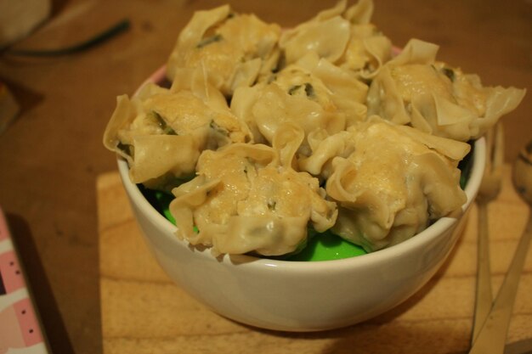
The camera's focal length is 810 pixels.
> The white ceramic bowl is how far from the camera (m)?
0.307 meters
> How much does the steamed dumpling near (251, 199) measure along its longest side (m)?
0.064 meters
